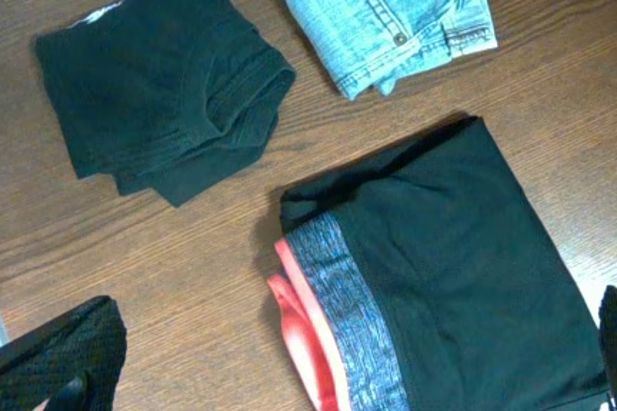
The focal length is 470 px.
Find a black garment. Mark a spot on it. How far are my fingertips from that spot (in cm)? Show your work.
Where the fingertips would meet: pixel (341, 322), depth ≈ 9.5 cm
Black garment: pixel (167, 76), depth ≈ 33.8 cm
Forward = object depth − fingertip depth = 33.8 − 9.5 = 24.3 cm
Right of the fingertips ≈ -12.8 cm
Down from the fingertips ≈ -9.1 cm
Total distance = √(forward² + right² + down²) = √(24.3² + (-12.8)² + (-9.1)²) = 28.9 cm
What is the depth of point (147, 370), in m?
0.333
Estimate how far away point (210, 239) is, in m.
0.351
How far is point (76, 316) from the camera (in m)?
0.081
